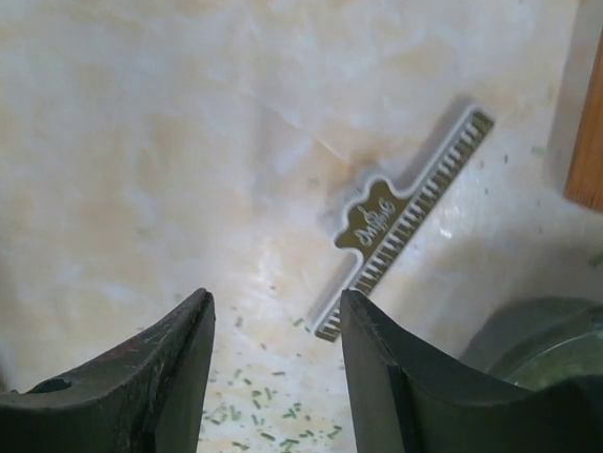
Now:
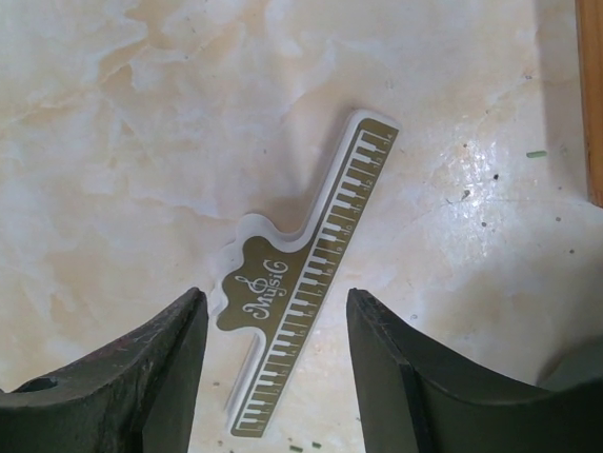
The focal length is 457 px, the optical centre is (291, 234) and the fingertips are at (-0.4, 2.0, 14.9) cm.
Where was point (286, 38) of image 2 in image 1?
[393, 10]
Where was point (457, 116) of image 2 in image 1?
[493, 106]
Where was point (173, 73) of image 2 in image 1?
[299, 5]
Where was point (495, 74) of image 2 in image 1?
[528, 84]
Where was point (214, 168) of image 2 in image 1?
[322, 93]
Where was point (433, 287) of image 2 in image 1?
[436, 228]
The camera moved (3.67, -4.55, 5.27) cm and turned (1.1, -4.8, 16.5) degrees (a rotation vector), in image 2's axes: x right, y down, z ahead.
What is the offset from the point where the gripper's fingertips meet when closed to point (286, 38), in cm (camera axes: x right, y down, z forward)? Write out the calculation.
In image 1: (393, 10)
Lens distortion: small
Without the rotation = (393, 10) rotated by (-1.1, 4.8, -16.5) degrees = (365, -8)
Disparity in x = 365 - 286 = 79 px
Pixels from centre = 365 - 291 = 74 px
Depth = (focal length * move right - pixels from centre * move ahead) / disparity = (457 * 3.67 - 74 * 5.27) / 79 = (1677.19 - 389.98) / 79 = 1287.21 / 79 = 16.3 cm
Right of the camera = (x - centre x) * depth / focal length = (286 - 291) * 16.3 / 457 = -0.2 cm
Down from the camera = (y - centre y) * depth / focal length = (38 - 234) * 16.3 / 457 = -7.0 cm
From the fingertips = (right, down, depth) - fingertips = (-0.2, -7.0, 16.3) - (-0.4, 2.0, 14.9) = (0.2, -9.0, 1.4) cm
If I closed now, would that point be between the fingertips? no
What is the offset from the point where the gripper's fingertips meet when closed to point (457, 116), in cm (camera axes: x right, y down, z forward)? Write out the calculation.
In image 1: (493, 106)
Lens distortion: small
Without the rotation = (493, 106) rotated by (-1.1, 4.8, -16.5) degrees = (493, 51)
Disparity in y = 51 - 116 = -65 px
Pixels from centre = 51 - 234 = -183 px
Depth = (focal length * move down - pixels from centre * move ahead) / disparity = (457 * (-4.55) - (-183) * 5.27) / (-65) = (-2079.35 - (-964.41)) / (-65) = -1114.94 / (-65) = 17.2 cm
Right of the camera = (x - centre x) * depth / focal length = (457 - 291) * 17.2 / 457 = 6.2 cm
Down from the camera = (y - centre y) * depth / focal length = (116 - 234) * 17.2 / 457 = -4.4 cm
From the fingertips = (right, down, depth) - fingertips = (6.2, -4.4, 17.2) - (-0.4, 2.0, 14.9) = (6.6, -6.4, 2.3) cm
If I closed now, would that point be between the fingertips? no
